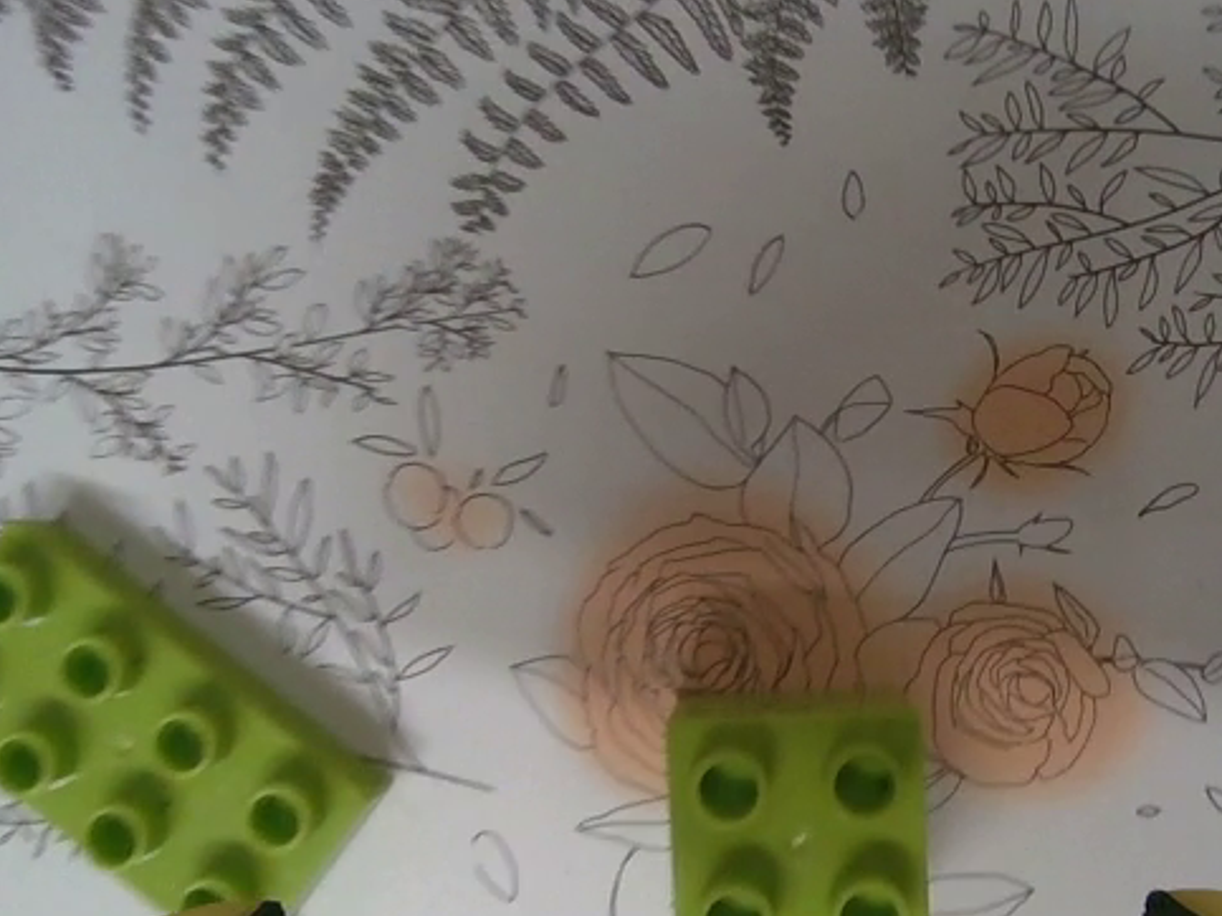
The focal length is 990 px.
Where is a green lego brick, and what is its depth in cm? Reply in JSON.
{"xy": [198, 788], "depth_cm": 13.5}
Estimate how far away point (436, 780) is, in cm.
14.3
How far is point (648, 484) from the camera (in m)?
0.140
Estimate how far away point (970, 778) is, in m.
0.139
